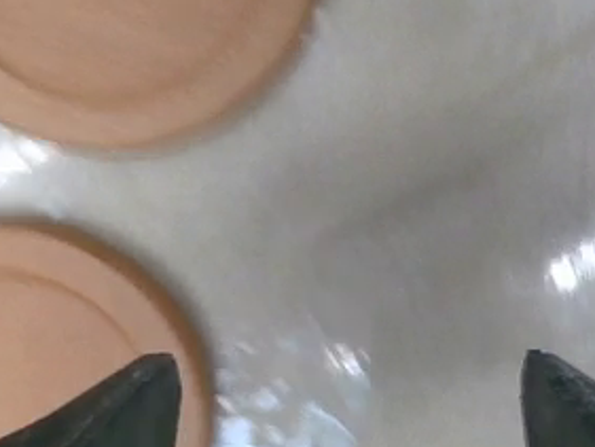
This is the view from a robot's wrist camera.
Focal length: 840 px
> What's the range from the camera to the point at (589, 382)?
(a) 27cm (b) 12cm
(b)
> Distance of the point at (45, 9) from the lens?
(a) 2cm (b) 8cm (c) 4cm (d) 17cm
(d)
> Report the depth value at the point at (553, 314).
(a) 28cm (b) 18cm (c) 8cm (d) 12cm
(b)
> the camera and the point at (536, 119) less than 10cm apart?
(a) Yes (b) No
(b)
> In the actual world, the point at (208, 407) is how far from the point at (45, 9)?
(a) 4cm (b) 9cm (c) 15cm (d) 6cm
(b)
> Estimate depth: the point at (208, 407).
(a) 19cm (b) 10cm
(a)
> Estimate depth: the point at (109, 179).
(a) 18cm (b) 33cm
(a)
